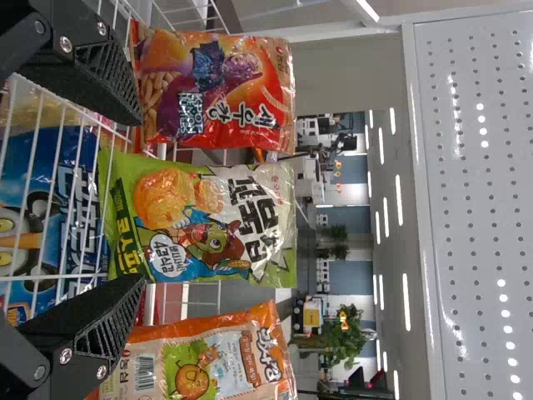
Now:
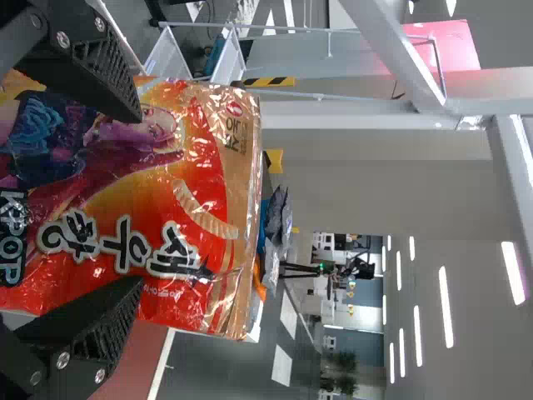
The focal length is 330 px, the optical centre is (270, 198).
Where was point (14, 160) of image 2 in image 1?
[196, 79]
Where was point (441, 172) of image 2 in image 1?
hidden
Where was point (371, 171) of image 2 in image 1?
[347, 52]
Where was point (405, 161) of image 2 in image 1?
[378, 38]
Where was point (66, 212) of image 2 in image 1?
[217, 101]
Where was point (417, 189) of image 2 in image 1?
[390, 64]
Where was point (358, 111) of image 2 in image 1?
[335, 29]
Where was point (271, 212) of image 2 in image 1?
hidden
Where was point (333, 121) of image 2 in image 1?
[323, 36]
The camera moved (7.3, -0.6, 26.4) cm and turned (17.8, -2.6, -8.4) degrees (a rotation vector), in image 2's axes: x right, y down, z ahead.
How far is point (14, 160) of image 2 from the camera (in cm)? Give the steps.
Match in image 1: (196, 79)
Lens distortion: small
Without the rotation = (196, 79) rotated by (-17.8, 2.6, 8.4) degrees = (225, 179)
Shift in x = 225 - 14 = 211 px
Pixels from centre = 225 - 270 = -45 px
Depth = (focal length × move right - pixels from centre × move ahead) / shift = (330 × 7.3 - (-45) × 26.4) / 211 = (2409 - (-1188)) / 211 = 3597 / 211 = 17.0 cm
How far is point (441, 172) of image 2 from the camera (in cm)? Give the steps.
Match in image 1: hidden, so can't triangulate
Estimated depth ≈ 156.0 cm
